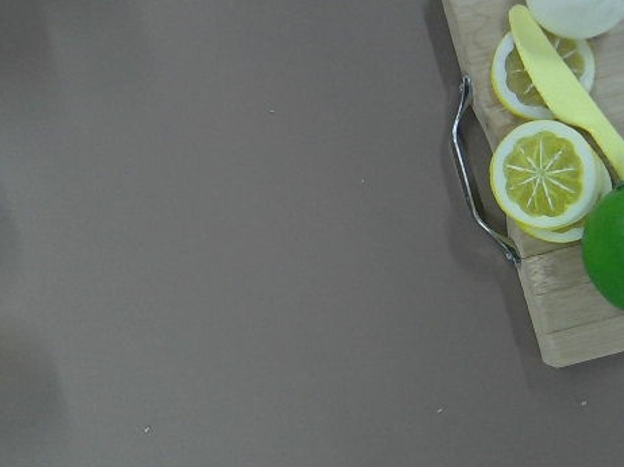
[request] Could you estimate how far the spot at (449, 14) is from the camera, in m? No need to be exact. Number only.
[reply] 0.38
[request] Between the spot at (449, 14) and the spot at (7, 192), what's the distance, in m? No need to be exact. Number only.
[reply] 0.29
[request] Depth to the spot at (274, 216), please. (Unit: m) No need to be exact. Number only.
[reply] 0.38
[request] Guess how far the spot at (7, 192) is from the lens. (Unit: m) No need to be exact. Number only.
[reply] 0.38
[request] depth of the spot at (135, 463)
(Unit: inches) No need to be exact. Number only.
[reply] 15
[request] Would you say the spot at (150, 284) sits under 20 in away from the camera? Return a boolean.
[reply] True
